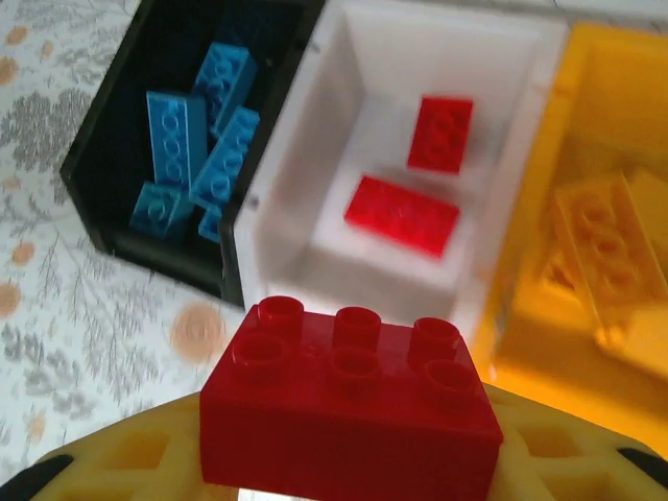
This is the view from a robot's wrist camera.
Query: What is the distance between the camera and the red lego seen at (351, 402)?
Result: 0.061 m
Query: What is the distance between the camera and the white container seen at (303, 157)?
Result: 0.225 m
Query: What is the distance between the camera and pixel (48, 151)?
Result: 0.345 m
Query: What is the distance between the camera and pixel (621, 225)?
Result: 0.192 m
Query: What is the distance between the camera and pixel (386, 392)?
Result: 0.064 m
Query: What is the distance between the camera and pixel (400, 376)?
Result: 0.069 m
